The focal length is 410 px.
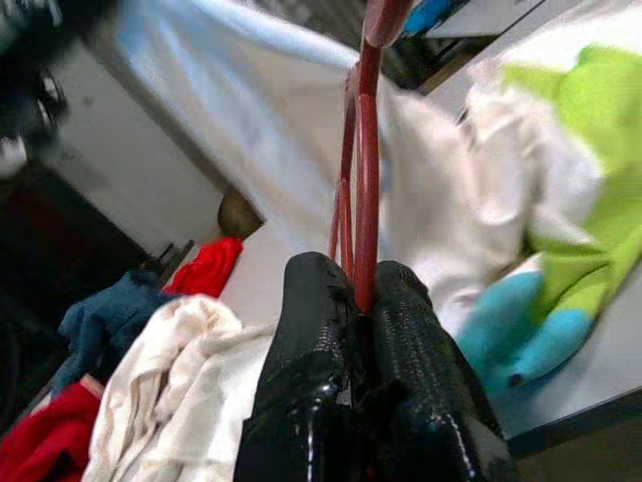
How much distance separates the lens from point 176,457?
13.70 inches

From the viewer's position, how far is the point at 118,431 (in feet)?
1.517

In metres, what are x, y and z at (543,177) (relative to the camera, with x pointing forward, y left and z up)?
(0.232, -0.129, 0.036)

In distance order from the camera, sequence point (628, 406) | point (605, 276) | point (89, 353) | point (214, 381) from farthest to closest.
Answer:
1. point (89, 353)
2. point (214, 381)
3. point (605, 276)
4. point (628, 406)

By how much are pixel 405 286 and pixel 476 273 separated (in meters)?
0.170

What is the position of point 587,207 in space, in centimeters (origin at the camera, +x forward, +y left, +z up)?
(21.7, -14.5, 1.7)

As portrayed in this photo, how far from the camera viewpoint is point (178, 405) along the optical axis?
0.414 metres

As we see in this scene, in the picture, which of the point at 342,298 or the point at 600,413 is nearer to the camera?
the point at 342,298

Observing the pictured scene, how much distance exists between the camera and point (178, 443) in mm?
362

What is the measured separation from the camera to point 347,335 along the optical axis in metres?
0.064

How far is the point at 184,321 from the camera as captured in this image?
0.545 m

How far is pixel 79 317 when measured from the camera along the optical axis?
0.615 m

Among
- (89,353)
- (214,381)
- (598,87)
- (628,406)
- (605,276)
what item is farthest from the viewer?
(89,353)

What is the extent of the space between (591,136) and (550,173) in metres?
0.037

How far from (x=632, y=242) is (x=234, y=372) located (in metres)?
0.331

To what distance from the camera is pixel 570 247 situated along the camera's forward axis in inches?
8.57

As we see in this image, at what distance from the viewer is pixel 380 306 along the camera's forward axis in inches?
2.96

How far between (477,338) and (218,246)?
0.743 m

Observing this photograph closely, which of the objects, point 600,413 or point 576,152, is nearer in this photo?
point 600,413

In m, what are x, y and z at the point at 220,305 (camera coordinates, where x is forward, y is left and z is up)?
(0.600, 0.144, -0.097)

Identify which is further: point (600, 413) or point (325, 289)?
point (600, 413)

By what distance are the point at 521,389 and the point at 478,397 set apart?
170 mm
